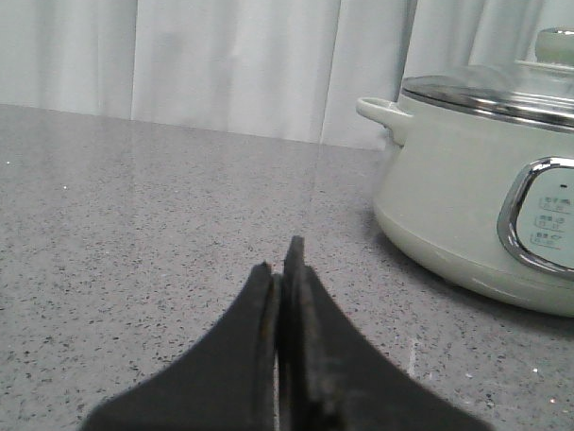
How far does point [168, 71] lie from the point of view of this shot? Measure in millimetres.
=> 731 mm
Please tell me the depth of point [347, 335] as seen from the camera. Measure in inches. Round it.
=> 3 in
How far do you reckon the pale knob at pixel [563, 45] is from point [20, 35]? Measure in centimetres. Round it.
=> 73 cm
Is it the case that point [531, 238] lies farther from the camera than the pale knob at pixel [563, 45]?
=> No
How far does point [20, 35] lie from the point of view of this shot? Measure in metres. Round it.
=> 0.71 m
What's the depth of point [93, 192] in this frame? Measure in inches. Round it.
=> 18 in
